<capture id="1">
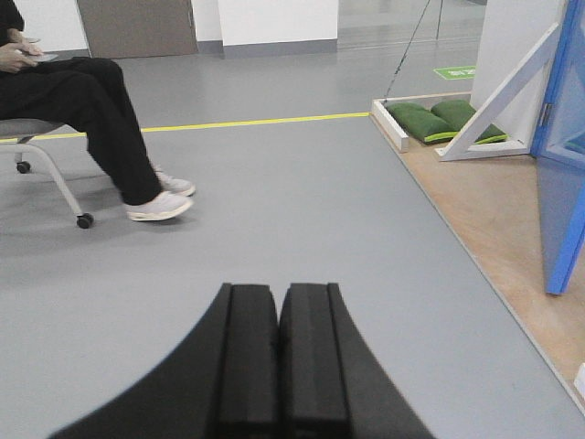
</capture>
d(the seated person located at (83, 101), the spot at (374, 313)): 1.16 m
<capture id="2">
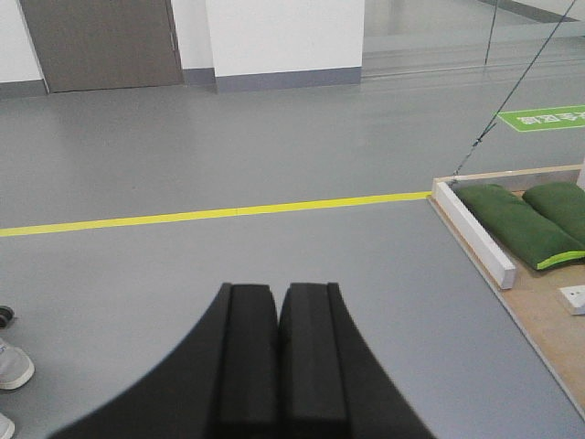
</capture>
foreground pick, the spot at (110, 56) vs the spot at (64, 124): the spot at (64, 124)
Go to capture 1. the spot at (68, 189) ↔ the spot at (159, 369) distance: 1.78 m
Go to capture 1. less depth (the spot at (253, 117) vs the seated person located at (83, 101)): the seated person located at (83, 101)
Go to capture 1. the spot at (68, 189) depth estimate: 1.70 m
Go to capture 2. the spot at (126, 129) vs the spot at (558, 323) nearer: the spot at (558, 323)
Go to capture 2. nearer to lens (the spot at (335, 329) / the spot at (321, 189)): the spot at (335, 329)
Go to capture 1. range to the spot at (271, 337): 0.11 m
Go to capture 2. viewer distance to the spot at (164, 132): 2.47 m
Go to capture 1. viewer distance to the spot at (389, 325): 1.27 m
